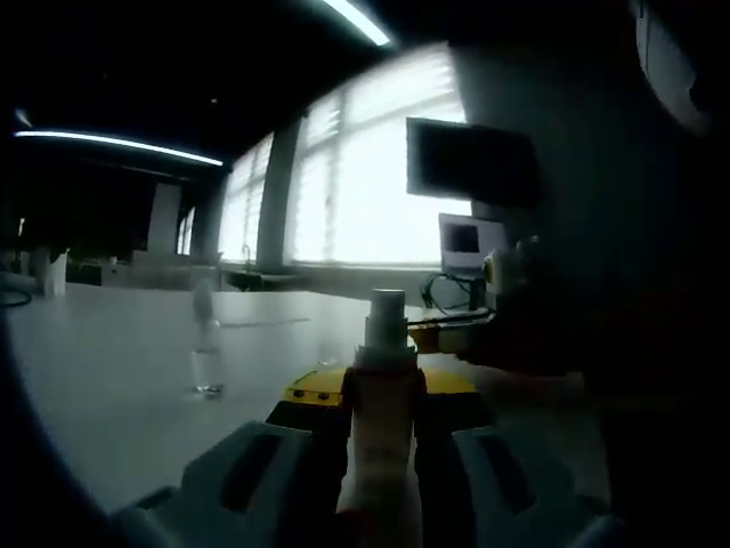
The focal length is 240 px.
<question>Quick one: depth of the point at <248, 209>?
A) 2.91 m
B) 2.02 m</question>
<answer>A)</answer>
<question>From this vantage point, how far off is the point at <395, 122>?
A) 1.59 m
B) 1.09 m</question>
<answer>A)</answer>
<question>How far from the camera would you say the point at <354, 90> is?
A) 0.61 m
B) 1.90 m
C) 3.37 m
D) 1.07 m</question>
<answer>B)</answer>
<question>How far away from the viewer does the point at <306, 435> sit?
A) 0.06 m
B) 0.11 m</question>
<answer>A)</answer>
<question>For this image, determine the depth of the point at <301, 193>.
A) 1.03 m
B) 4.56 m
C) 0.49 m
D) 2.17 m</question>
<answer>D)</answer>
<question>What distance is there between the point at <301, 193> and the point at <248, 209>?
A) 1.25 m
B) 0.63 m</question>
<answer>A)</answer>
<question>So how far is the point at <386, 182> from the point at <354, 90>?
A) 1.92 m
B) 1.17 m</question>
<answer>B)</answer>
